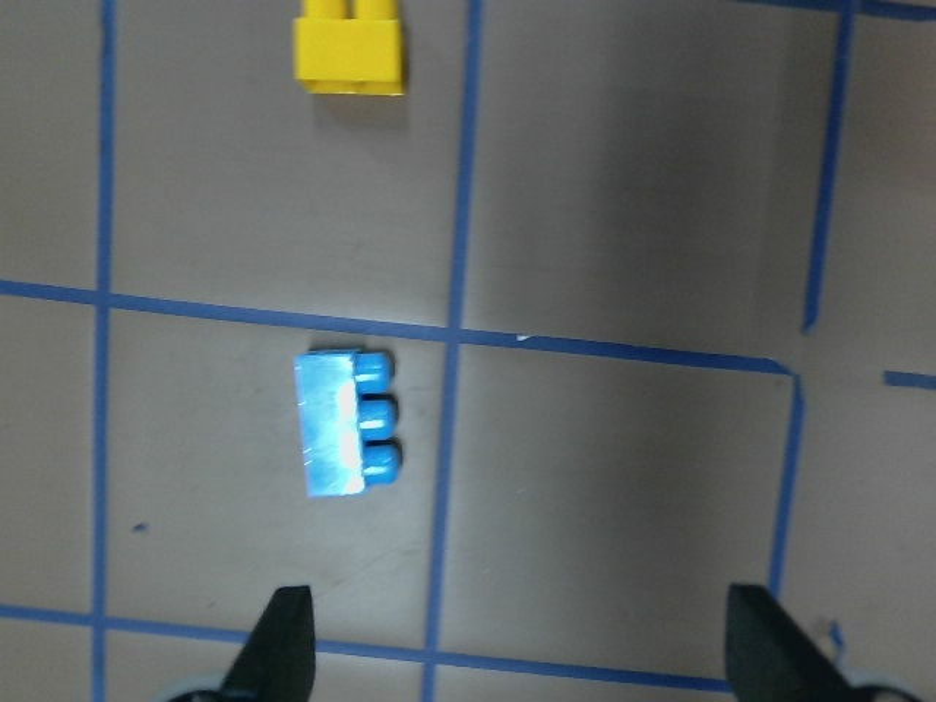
> From this vantage point, how far off is the blue block at (342, 417)?
1. 945 millimeters 2. 204 millimeters 3. 440 millimeters 4. 2032 millimeters
3
> please estimate depth for the yellow block at (342, 54)
1. 413 millimeters 2. 635 millimeters
1
> How long do you think the blue block at (342, 417) is?
1. 429 millimeters 2. 200 millimeters 3. 93 millimeters
3
> Would a 40 millimeters slot accommodate the blue block at (342, 417) widthwise?
1. No 2. Yes
1
> How distant is the yellow block at (342, 54) from the blue block at (342, 417)?
1. 73 millimeters 2. 225 millimeters 3. 128 millimeters 4. 395 millimeters
2
